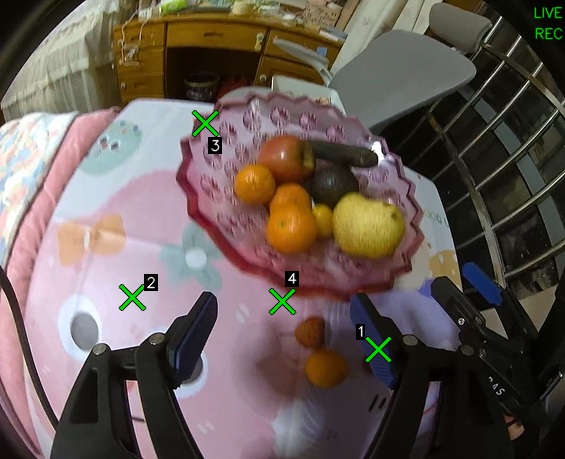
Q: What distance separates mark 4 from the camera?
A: About 20.9 cm.
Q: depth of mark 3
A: About 19.4 cm.
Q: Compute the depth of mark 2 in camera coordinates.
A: About 16.8 cm.
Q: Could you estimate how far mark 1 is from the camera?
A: About 7.5 cm.
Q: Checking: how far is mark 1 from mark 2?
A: About 20.5 cm.
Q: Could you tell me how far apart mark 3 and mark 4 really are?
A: About 19.8 cm.
